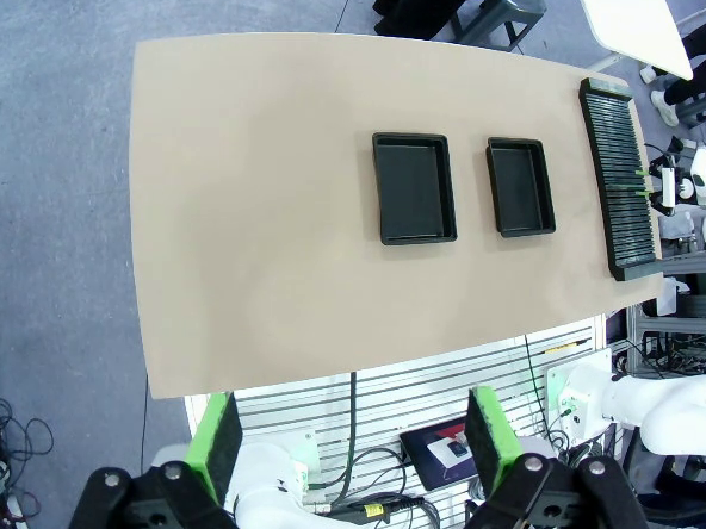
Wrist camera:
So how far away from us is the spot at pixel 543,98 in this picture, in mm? About 839 millimetres.
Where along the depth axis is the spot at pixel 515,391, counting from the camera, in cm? About 93.9 centimetres.
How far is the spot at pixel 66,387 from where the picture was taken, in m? About 1.287 metres.
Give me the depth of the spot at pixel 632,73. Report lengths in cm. About 228.2 centimetres.
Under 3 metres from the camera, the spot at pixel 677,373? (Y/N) Y.
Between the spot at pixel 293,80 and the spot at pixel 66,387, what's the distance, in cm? About 136.6 centimetres.
